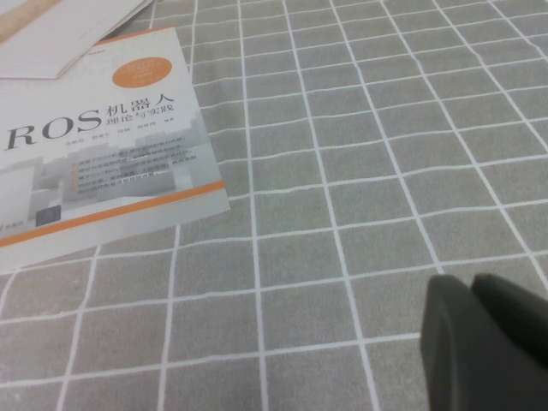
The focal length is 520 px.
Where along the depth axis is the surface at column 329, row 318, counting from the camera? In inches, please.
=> 9.6 inches.
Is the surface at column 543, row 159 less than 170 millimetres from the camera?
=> No.
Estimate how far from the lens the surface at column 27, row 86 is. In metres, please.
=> 0.424 metres.
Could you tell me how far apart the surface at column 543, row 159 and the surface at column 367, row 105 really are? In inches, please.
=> 4.7 inches.
